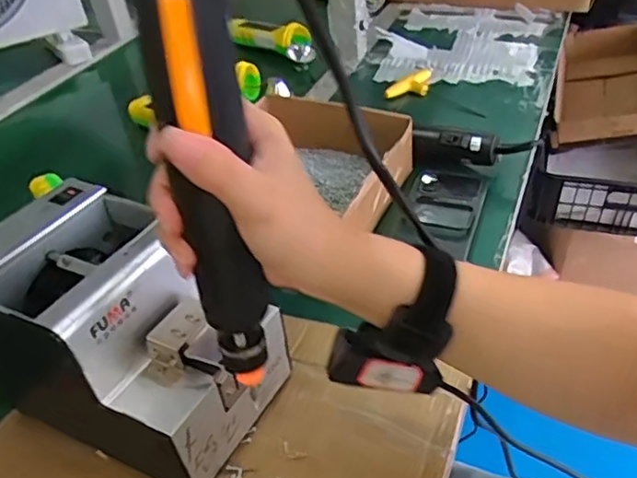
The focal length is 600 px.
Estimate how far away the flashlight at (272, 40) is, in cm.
97.8
